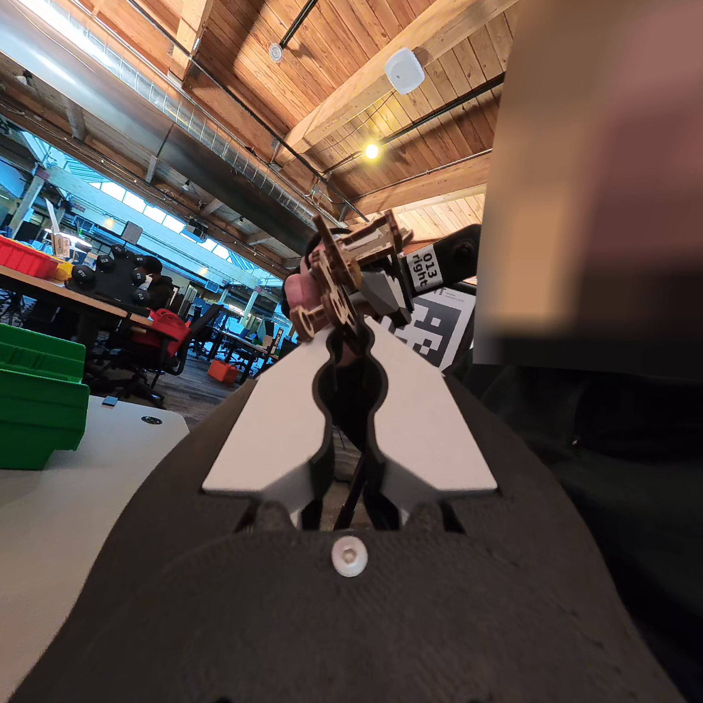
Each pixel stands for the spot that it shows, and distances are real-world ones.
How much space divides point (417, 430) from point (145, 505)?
0.062m

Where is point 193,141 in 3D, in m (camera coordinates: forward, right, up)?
(3.577, -1.912, 2.542)

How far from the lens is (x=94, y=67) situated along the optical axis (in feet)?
9.649

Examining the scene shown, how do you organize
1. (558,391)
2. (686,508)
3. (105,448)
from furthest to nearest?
(105,448) → (558,391) → (686,508)

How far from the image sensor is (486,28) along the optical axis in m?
2.027

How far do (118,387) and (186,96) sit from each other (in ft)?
9.804

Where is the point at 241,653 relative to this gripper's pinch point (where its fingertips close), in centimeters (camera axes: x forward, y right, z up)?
(-11.2, -1.5, -5.6)

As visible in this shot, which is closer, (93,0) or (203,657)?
(203,657)

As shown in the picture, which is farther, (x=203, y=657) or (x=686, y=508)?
(x=686, y=508)

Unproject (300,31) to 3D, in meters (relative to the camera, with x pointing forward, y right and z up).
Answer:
(2.546, -0.444, 2.761)

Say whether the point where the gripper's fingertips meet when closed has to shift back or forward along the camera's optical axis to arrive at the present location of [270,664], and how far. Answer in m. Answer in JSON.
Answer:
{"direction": "back", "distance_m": 0.113}

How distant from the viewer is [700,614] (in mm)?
160

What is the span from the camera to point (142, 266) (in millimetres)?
1569

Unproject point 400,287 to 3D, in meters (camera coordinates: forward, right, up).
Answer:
(0.264, 0.044, 0.058)

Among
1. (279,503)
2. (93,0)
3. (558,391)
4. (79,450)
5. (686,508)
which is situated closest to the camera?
(279,503)

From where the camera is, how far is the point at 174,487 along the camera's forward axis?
0.064m

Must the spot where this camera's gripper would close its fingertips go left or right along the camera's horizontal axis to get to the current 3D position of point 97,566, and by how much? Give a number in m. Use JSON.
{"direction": "left", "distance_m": 0.044}

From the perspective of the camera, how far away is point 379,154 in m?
3.541

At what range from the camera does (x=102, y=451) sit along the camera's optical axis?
39.2cm

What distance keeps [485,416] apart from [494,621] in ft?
0.154

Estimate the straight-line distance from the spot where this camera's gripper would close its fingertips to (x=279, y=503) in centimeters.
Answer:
10.1

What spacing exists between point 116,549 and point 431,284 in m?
0.291

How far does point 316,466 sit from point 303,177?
16.223 feet

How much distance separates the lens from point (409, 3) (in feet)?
6.825

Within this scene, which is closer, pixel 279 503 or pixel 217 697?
pixel 217 697

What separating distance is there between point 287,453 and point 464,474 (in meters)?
0.041

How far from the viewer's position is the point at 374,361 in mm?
102
